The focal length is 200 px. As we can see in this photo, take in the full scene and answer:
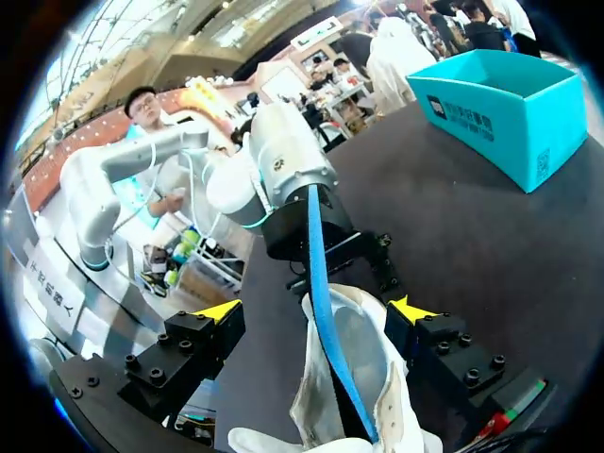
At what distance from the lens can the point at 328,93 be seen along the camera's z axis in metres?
1.997

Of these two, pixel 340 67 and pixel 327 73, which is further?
pixel 327 73

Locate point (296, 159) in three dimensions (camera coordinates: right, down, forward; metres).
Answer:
(-0.023, -0.088, 0.231)

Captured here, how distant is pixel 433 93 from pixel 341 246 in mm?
372

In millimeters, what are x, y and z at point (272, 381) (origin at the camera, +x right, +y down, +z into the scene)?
(-71, 244, 252)

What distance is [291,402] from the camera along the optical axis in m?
0.208

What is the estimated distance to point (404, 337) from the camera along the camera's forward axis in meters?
0.078

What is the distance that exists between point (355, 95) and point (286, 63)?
4.614 metres

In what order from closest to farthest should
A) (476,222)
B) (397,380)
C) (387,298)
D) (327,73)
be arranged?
(397,380)
(387,298)
(476,222)
(327,73)

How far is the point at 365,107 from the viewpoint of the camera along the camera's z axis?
1.625 m

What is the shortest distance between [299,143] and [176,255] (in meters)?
2.008

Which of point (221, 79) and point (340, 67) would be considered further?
point (221, 79)

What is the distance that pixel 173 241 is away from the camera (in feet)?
5.610

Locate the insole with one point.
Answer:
(316, 274)

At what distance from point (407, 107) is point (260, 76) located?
6.581 m

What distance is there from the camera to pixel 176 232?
1675 millimetres

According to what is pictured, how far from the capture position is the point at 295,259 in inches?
7.61

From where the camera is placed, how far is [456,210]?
0.777ft
